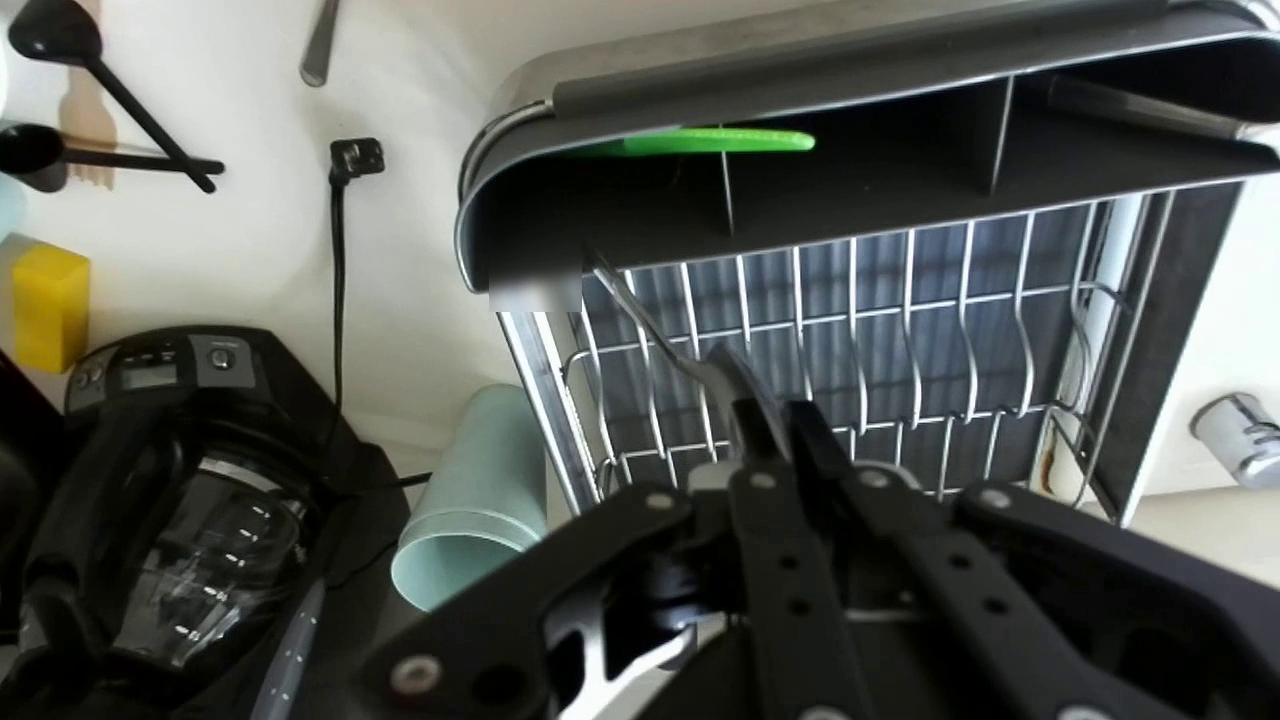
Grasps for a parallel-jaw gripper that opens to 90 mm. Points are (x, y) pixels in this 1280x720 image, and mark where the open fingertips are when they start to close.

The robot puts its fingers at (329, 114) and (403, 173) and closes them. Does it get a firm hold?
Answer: Yes

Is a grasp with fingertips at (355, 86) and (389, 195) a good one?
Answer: Yes

